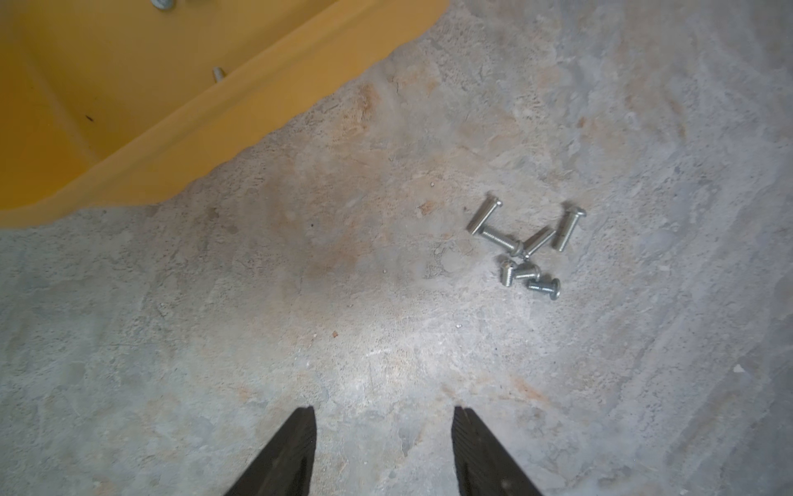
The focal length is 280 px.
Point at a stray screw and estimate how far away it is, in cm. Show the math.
Pixel: (488, 233)
Edge pixels: (479, 231), (522, 251)
Span in the image = √((522 − 479)² + (251 − 231)²) = 47 px
Actual span ≈ 2.4 cm
Distance from the camera = focal length × actual span / span in the image = 280 × 2.4 / 47 = 14.3 cm
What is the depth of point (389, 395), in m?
0.168
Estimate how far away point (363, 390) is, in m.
0.167
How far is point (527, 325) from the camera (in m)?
0.161
